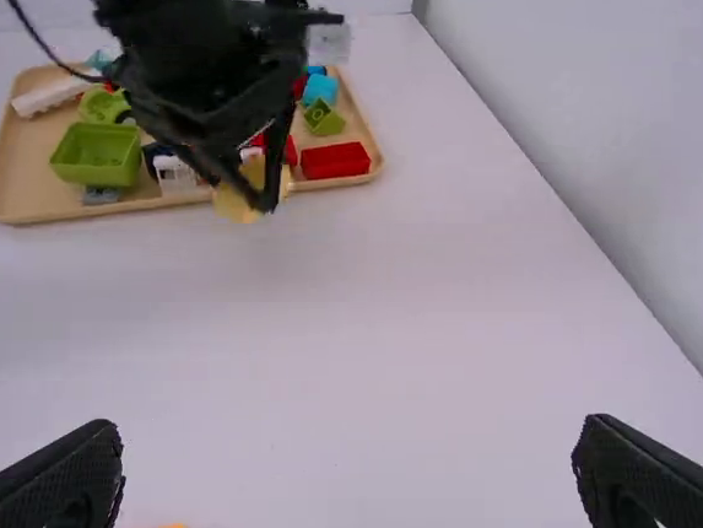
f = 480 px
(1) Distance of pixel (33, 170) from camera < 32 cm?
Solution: Nope.
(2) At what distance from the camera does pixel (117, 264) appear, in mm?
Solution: About 403 mm.
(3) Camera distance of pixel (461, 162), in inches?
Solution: About 21.3 in.
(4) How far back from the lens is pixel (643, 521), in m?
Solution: About 0.081 m.
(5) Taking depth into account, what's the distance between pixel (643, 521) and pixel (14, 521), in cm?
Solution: About 9.8 cm.
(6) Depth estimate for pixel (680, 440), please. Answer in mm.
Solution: About 349 mm.
